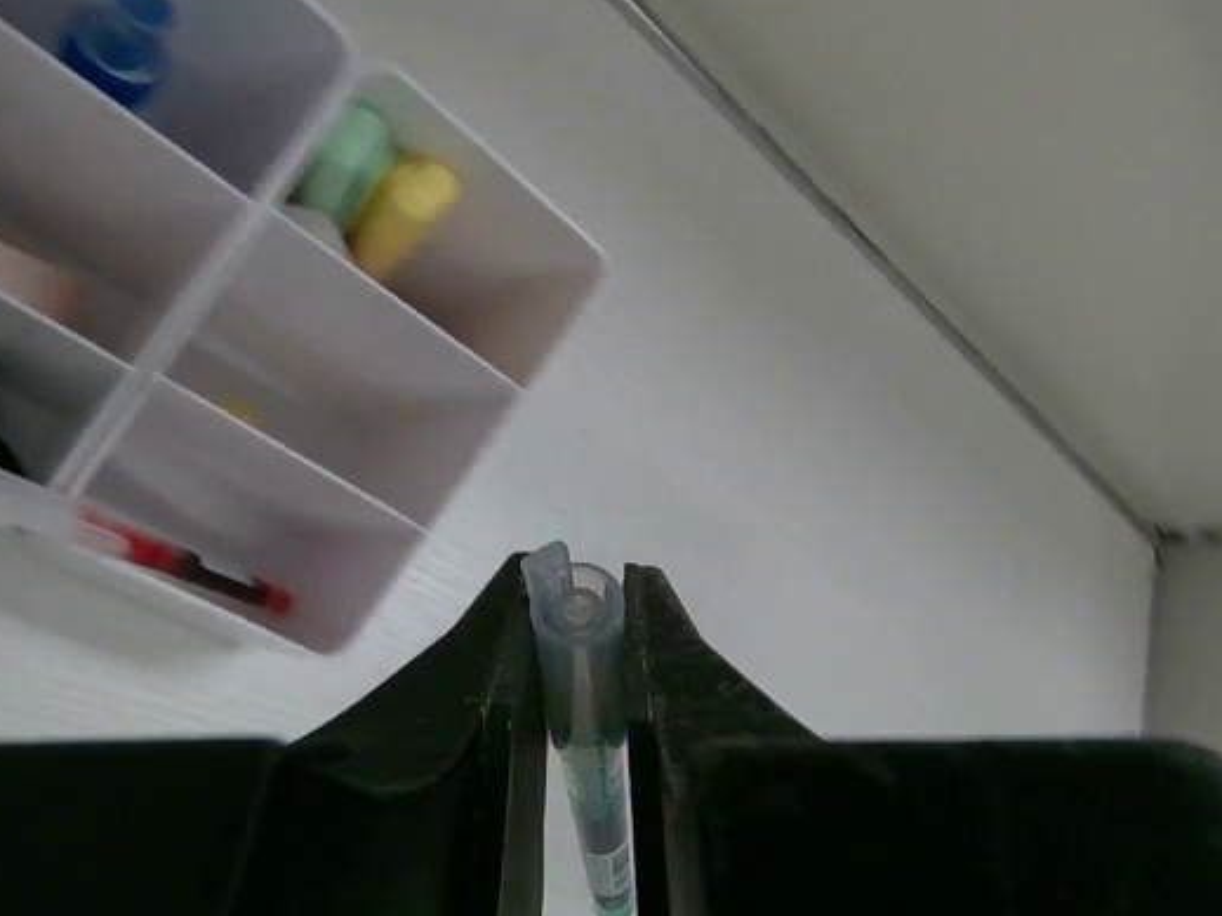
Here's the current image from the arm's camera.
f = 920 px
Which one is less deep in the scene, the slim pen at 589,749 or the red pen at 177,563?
The slim pen.
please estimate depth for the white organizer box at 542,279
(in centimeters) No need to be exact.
31cm.
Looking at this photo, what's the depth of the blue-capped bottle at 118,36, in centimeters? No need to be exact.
22cm.
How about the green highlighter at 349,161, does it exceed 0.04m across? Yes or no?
No.
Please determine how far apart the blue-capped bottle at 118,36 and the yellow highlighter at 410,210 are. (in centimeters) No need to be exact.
8cm.
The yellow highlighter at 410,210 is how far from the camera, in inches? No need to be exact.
11in.
